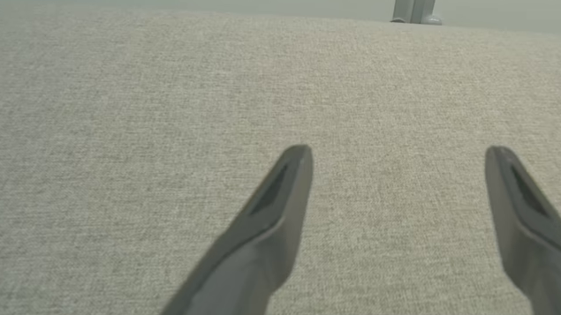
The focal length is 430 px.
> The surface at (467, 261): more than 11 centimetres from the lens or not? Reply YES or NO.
YES
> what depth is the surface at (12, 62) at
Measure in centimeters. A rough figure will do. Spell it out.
Twenty-six centimetres
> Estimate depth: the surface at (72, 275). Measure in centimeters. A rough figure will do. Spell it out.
Seventeen centimetres
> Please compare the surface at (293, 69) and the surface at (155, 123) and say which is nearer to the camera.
The surface at (155, 123)
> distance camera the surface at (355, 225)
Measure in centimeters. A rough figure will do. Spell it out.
Eighteen centimetres
